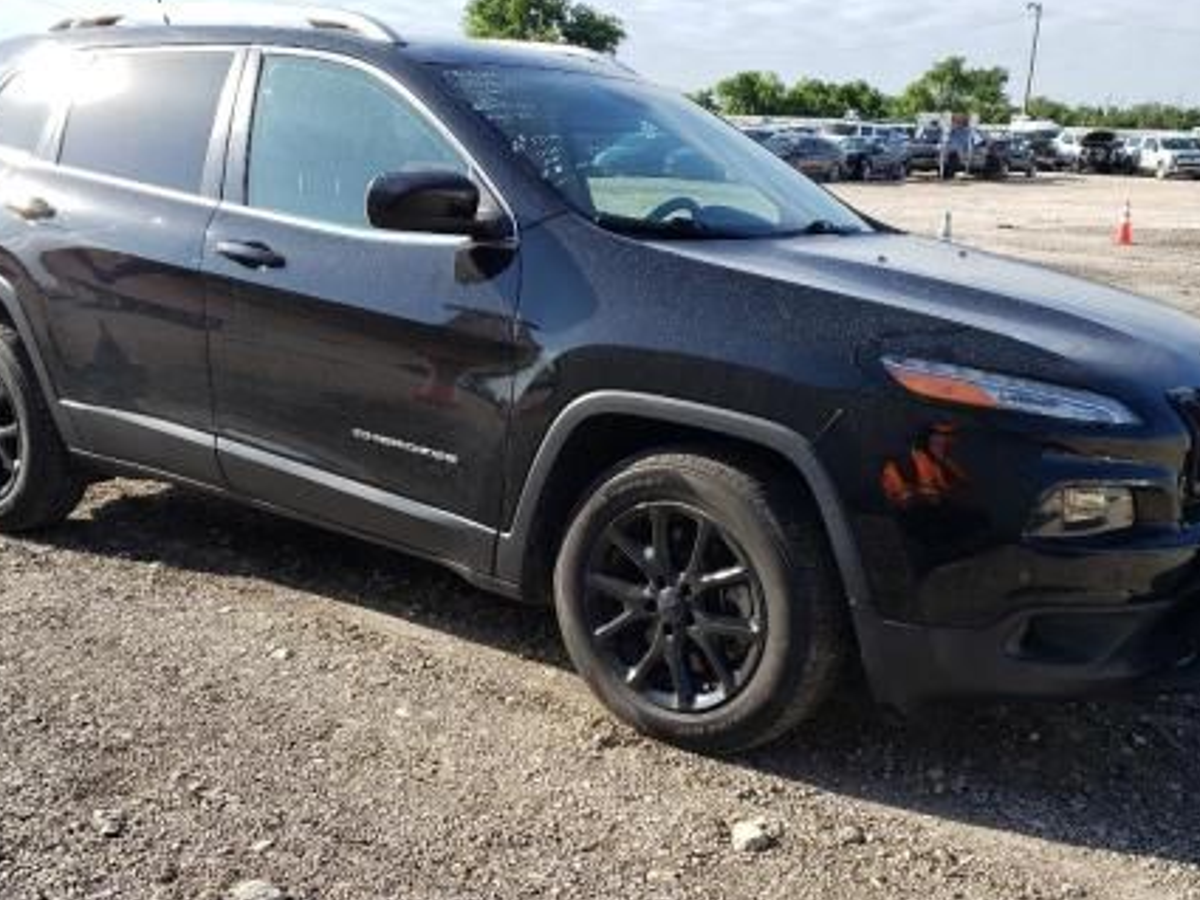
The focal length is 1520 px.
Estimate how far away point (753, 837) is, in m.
3.545
